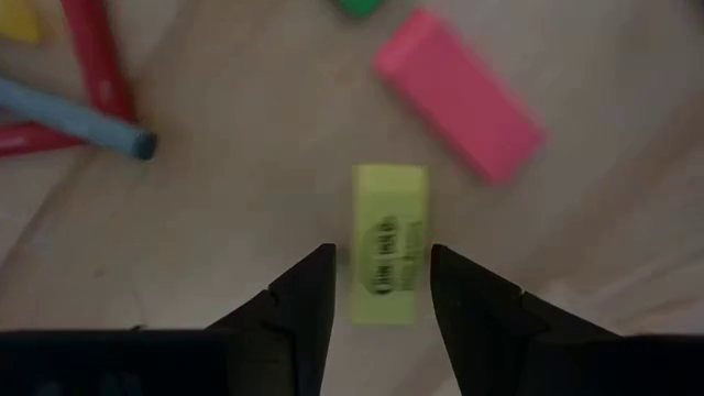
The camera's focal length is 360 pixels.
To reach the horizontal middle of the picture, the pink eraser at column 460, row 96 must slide left.
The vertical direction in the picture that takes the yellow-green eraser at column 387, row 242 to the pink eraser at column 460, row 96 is up.
